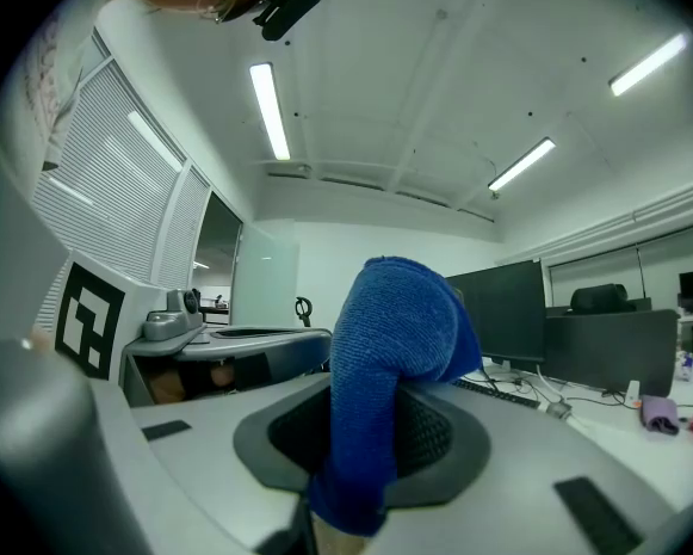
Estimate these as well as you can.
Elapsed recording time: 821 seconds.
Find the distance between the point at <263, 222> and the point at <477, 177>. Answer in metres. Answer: Approximately 3.73 m
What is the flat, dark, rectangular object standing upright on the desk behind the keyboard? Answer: It appears to be a computer monitor.
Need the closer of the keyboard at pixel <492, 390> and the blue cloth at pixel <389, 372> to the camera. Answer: The blue cloth
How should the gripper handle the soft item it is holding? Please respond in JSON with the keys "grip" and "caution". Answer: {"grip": "Maintain a gentle but secure hold on the fabric.", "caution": "Keep the loose end clear of the cables on the desk."}
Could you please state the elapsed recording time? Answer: The elapsed recording time is 821 seconds.
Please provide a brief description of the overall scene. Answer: The photo shows an indoor office space with white walls and bright strip lights on the ceiling. A gripper occupies the foreground, with a desk carrying computer equipment and cables to the right. Windows with closed blinds and an open doorway can be seen on the left.
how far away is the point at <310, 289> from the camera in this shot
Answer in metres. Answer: Approximately 2.71 m
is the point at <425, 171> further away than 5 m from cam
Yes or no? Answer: No
